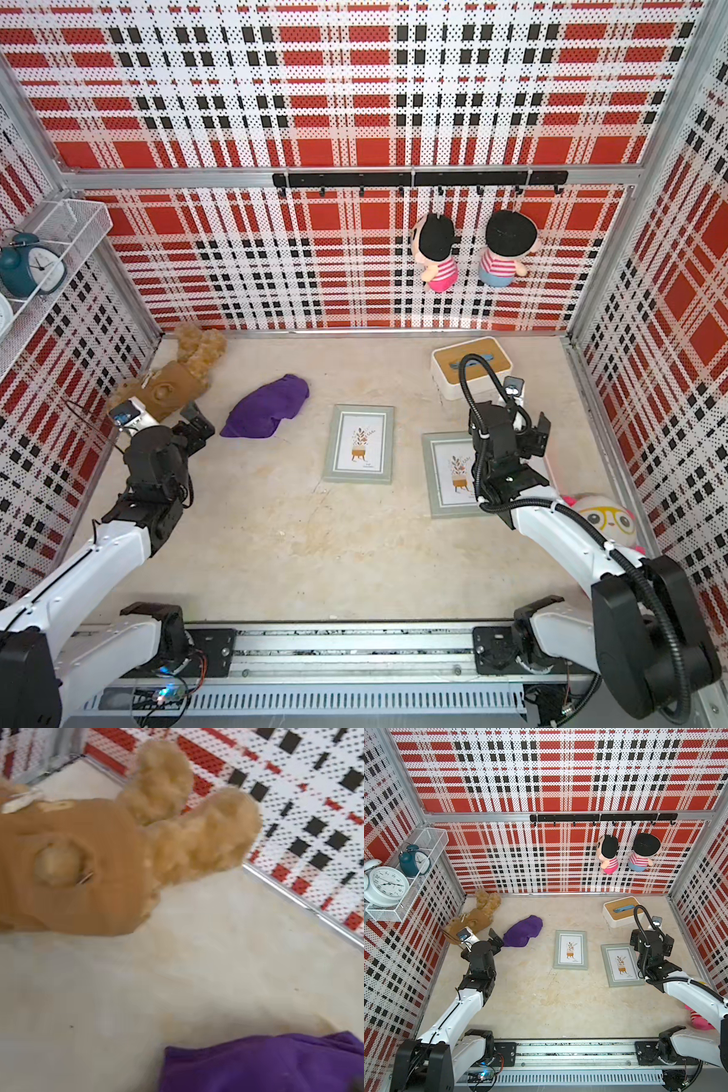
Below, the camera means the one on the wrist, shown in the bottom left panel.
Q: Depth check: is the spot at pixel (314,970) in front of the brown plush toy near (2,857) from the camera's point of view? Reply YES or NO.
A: NO
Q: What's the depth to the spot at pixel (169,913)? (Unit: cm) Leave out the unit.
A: 42.2
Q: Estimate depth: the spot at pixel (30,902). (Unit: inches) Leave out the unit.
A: 10.2
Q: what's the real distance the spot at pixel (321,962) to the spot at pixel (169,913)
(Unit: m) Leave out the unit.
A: 0.179
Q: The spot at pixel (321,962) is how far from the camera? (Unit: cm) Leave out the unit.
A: 48.1
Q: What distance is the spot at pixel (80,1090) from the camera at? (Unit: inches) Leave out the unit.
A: 11.1
